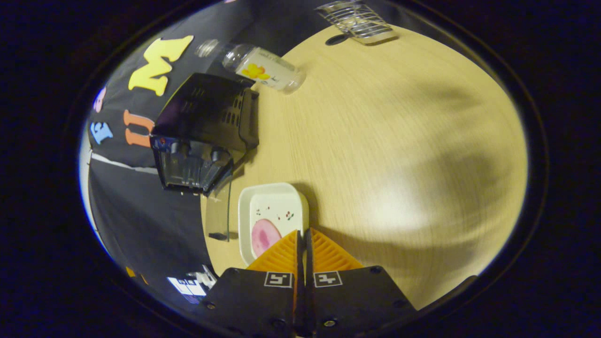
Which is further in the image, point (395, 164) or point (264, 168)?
point (264, 168)

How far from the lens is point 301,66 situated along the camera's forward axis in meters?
0.23

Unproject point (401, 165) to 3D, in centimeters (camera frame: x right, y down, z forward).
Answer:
(8.4, -0.7, 10.5)

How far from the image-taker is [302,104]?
204mm

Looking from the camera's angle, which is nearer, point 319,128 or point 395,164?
point 395,164

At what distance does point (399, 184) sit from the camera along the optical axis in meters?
0.10

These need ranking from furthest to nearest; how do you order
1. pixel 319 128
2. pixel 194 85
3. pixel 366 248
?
pixel 194 85
pixel 319 128
pixel 366 248

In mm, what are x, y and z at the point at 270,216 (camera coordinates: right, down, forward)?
(-40, 68, 195)

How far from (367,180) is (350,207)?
32 millimetres

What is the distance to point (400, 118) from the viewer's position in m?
0.11

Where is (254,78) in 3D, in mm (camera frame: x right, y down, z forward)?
(-72, -168, 184)

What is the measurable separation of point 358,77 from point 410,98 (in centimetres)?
7.6

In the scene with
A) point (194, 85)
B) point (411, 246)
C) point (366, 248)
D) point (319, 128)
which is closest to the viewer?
point (411, 246)

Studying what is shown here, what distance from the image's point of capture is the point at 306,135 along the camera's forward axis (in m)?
0.19

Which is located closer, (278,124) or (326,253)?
(326,253)

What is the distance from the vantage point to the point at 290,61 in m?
0.26

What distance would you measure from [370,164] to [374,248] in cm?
8.6

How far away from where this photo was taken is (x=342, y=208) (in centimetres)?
13.9

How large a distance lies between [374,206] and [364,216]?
0.01 m

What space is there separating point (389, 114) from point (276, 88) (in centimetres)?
18.9

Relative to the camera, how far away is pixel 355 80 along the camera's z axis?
0.14 m

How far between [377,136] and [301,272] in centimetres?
13.9

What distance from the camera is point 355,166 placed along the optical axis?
0.14 m
